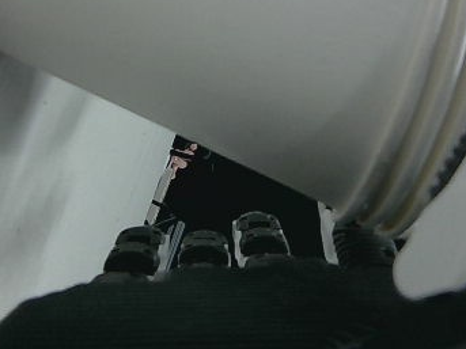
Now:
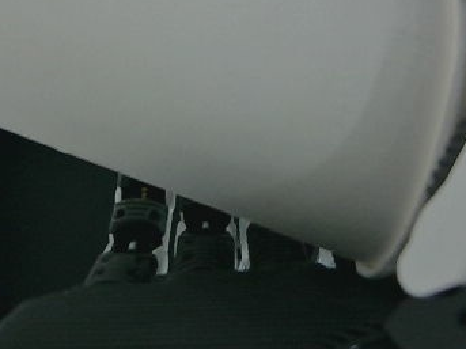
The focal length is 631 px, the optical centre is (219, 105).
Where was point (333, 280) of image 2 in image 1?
on the gripper
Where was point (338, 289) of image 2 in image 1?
on the gripper
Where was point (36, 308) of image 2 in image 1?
on the gripper
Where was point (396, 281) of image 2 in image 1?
on the gripper
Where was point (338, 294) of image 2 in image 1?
on the gripper
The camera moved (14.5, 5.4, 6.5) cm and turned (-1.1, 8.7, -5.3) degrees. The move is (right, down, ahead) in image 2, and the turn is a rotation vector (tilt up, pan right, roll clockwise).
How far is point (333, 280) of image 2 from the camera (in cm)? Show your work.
Match in image 1: it moves with the camera, so can't triangulate
Estimated depth ≈ 9.7 cm
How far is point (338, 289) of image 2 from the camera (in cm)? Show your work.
Match in image 1: it moves with the camera, so can't triangulate
Estimated depth ≈ 9.5 cm
